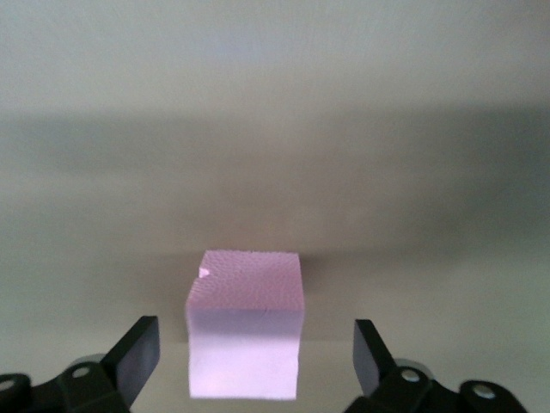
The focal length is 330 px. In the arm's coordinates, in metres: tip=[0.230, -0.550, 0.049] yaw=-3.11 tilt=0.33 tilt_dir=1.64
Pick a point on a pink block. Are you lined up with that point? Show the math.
Pink block: at (247, 331)
Spot straight below the gripper: (257, 330)
Offset right in the image ≈ -0.006 m
Offset up in the image ≈ -0.001 m
Image right, in the arm's axes = (cos(yaw), sin(yaw)) = (cos(-3.11), sin(-3.11)) = (-1.000, -0.032)
Image up, in the arm's axes = (-sin(yaw), cos(yaw)) = (0.032, -1.000)
Move = offset right · image right + offset up · image up = -0.006 · (-1.000, -0.032) + (-0.001) · (0.032, -1.000) = (0.006, 0.001) m
Goal = tip + move = (0.230, -0.550) + (0.006, 0.001) = (0.236, -0.549) m
Distance to move = √(0.006² + 0.001²) = 0.006 m
Lined up (within 0.02 m)? 0.006 < 0.02, so yes
